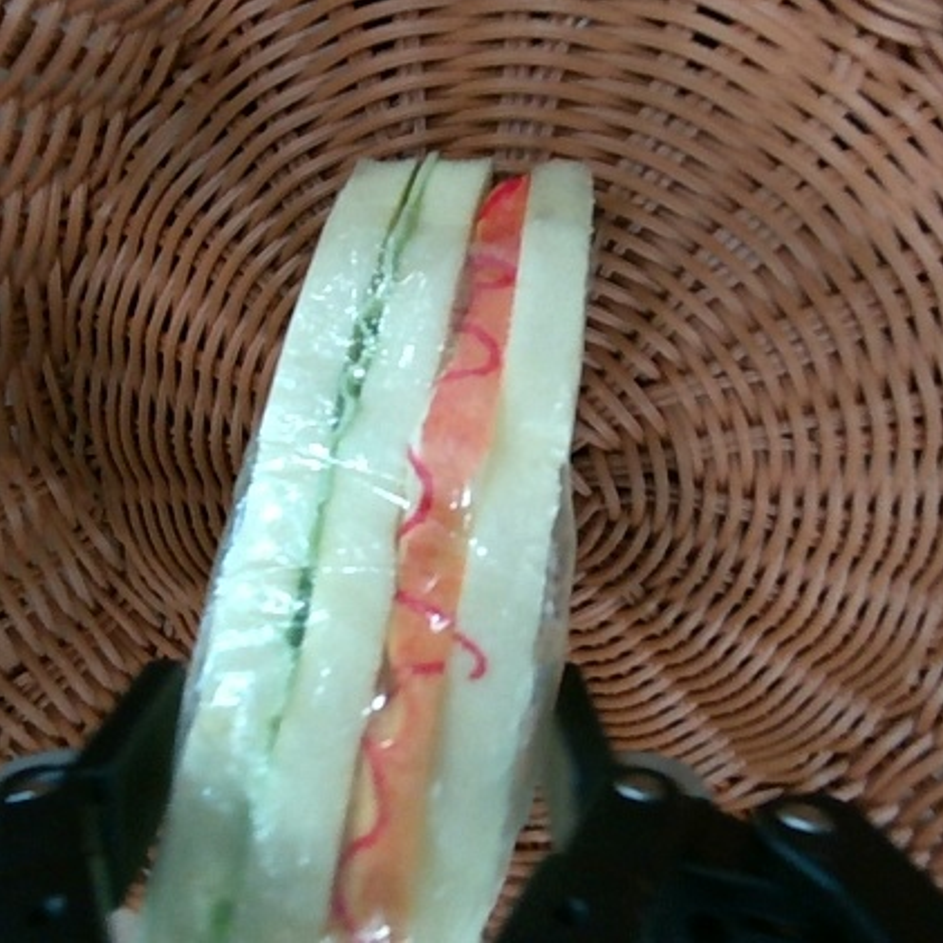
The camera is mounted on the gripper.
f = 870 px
Want to know: the round reddish-brown wicker basket at pixel (827, 314) or the sandwich at pixel (406, 543), nearer the gripper tips?
Answer:
the sandwich
